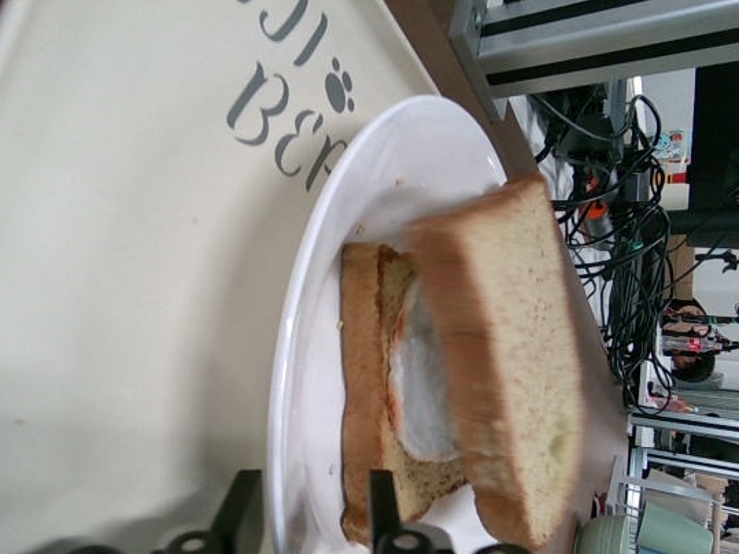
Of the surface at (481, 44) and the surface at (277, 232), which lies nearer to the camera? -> the surface at (277, 232)
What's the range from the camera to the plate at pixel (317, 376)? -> 19.0 cm
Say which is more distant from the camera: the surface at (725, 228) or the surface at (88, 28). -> the surface at (725, 228)
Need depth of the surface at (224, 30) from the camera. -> 15.3 cm
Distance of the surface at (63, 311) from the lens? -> 11.2 cm
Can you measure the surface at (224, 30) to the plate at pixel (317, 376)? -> 11.5 cm
